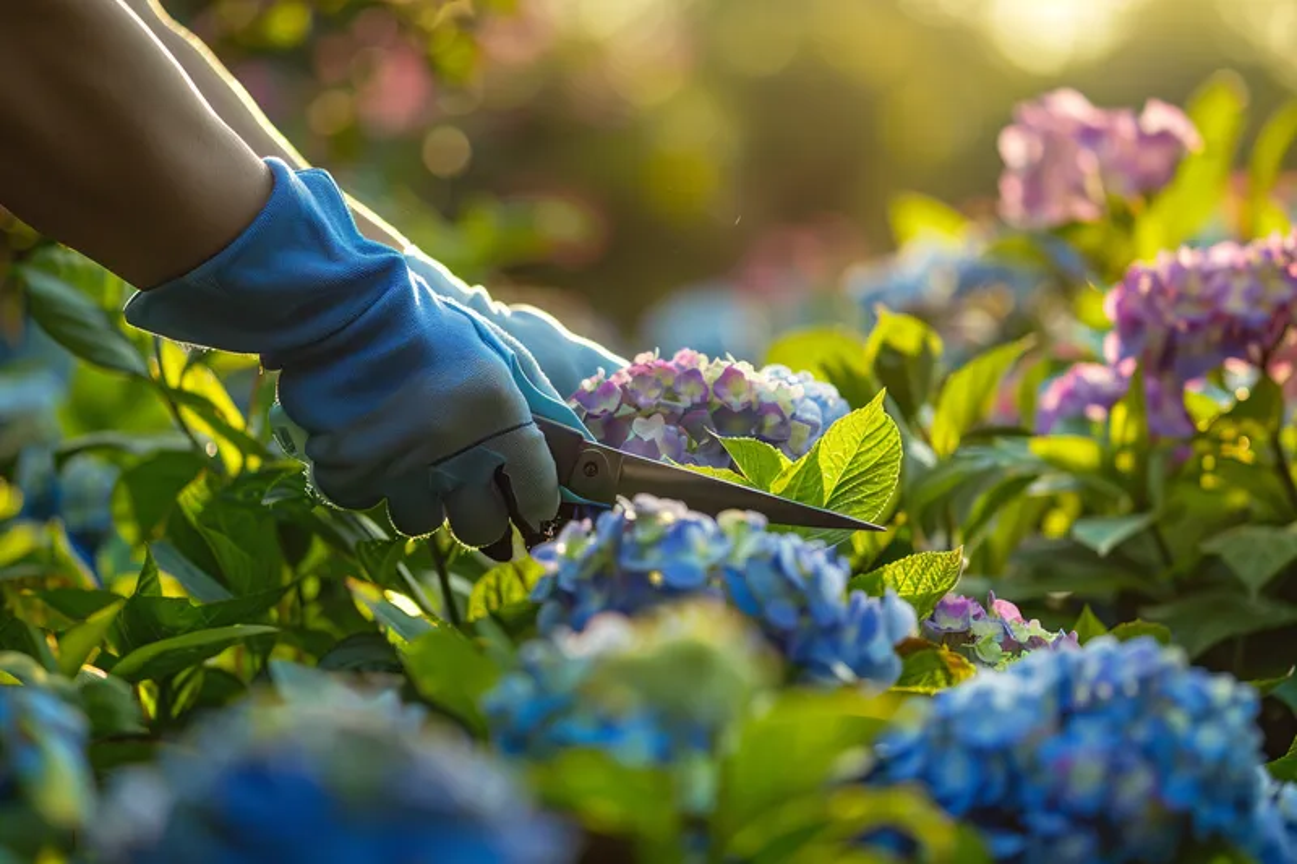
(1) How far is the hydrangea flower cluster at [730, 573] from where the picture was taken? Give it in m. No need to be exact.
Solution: ~0.70 m.
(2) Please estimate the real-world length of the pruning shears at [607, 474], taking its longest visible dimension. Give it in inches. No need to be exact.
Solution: ~9 in.
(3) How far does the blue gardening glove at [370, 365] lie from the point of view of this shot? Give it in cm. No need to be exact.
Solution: ~87 cm.
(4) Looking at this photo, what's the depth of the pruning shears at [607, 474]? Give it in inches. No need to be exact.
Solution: ~34 in.
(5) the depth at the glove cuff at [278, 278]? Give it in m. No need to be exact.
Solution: ~0.85 m.
